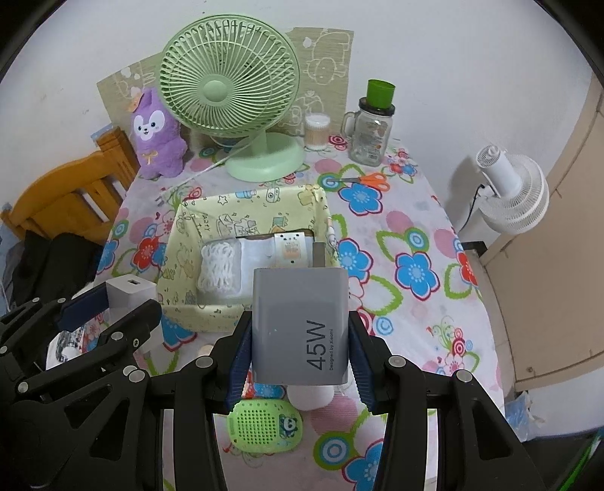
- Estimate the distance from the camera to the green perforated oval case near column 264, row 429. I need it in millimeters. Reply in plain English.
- Around 224 mm.
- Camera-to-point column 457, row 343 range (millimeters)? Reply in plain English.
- I'd say 276 mm.
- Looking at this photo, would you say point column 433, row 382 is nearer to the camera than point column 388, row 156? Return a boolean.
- true
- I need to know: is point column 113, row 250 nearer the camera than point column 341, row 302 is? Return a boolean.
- false
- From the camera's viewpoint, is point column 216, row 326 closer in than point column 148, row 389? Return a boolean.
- false
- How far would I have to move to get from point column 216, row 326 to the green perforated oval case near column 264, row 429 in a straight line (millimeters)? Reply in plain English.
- It comes to 141 mm.
